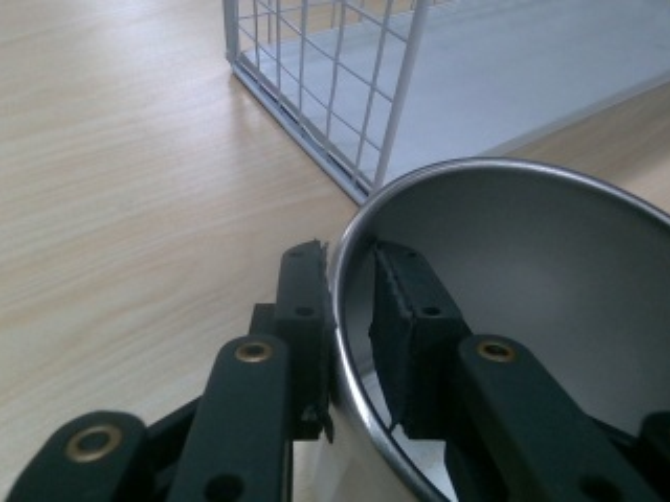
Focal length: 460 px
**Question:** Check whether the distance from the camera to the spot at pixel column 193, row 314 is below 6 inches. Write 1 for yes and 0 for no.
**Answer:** 0

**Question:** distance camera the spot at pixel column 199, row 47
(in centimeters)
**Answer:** 32.1 centimeters

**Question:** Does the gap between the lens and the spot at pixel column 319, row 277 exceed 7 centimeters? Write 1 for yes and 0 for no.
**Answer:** 1

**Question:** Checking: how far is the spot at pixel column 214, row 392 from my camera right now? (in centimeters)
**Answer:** 6.1 centimeters

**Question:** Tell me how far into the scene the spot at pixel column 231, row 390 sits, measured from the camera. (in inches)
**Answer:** 2.4 inches

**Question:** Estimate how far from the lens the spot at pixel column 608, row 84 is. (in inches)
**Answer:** 12.7 inches

